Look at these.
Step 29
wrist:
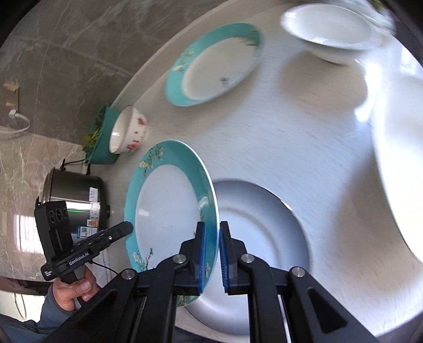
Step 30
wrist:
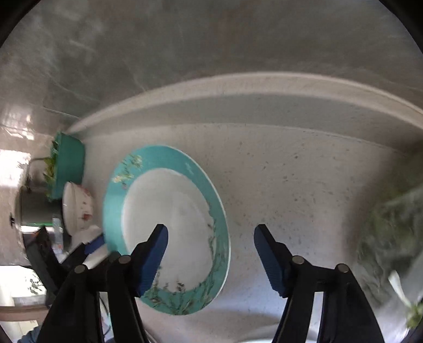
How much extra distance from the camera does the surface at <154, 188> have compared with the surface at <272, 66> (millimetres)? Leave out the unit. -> 106
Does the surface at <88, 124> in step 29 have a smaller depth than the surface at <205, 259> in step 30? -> nope
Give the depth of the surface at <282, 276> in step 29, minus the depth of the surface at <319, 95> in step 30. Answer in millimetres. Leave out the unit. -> -29
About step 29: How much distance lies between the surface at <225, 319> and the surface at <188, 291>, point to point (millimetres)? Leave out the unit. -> 179
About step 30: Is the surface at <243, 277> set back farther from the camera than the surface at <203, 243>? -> nope
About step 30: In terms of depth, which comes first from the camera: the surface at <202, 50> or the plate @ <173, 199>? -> surface at <202, 50>
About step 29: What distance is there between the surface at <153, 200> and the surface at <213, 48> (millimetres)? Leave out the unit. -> 321
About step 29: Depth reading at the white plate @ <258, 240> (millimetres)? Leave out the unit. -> 162
